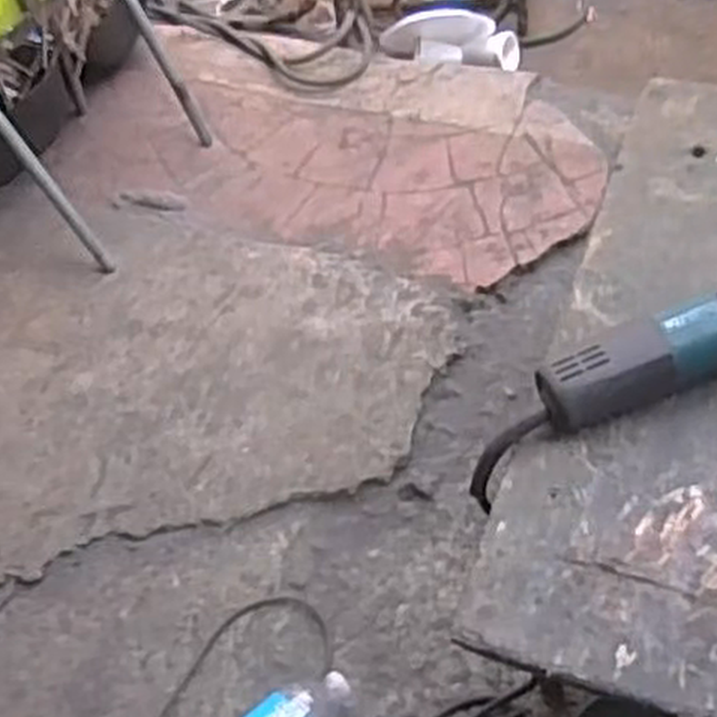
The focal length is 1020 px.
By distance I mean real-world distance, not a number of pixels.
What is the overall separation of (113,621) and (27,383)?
40.2 centimetres

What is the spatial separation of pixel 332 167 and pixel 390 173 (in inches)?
3.97

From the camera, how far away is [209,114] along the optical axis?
176.4 centimetres

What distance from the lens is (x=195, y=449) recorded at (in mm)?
1356

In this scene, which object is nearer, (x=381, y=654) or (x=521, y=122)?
(x=381, y=654)

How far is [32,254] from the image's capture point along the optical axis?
1.636 meters

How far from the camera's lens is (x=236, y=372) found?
1416mm

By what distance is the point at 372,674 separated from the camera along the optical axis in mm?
1159

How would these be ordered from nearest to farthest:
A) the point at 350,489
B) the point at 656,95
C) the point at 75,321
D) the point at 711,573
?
the point at 711,573 < the point at 656,95 < the point at 350,489 < the point at 75,321

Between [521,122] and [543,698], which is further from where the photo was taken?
[521,122]

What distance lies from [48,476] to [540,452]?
77.6 cm

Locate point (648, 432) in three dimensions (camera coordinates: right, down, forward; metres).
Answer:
(0.234, 0.060, 0.828)

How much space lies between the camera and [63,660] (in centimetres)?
122.9

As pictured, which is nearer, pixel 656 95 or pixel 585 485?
pixel 585 485

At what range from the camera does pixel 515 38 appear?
6.267 feet

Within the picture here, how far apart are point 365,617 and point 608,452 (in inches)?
19.11

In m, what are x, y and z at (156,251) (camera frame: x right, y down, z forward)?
(-0.314, -0.168, 1.583)

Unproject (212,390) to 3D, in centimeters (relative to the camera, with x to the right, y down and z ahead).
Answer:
(-20.1, 4.4, 140.4)

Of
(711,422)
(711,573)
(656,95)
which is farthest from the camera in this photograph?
(656,95)

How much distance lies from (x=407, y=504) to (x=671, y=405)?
0.499 m

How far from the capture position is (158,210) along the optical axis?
1642 millimetres

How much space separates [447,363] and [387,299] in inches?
5.20

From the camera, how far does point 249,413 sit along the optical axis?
53.91 inches
